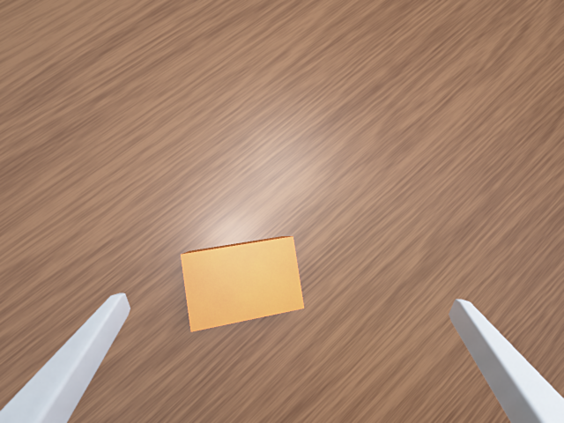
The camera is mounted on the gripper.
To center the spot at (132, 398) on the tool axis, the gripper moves 11.5 centimetres to the left and 16.4 centimetres down.
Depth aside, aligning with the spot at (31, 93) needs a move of 19.6 centimetres to the left and 3.3 centimetres up.
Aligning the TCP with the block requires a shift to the left.
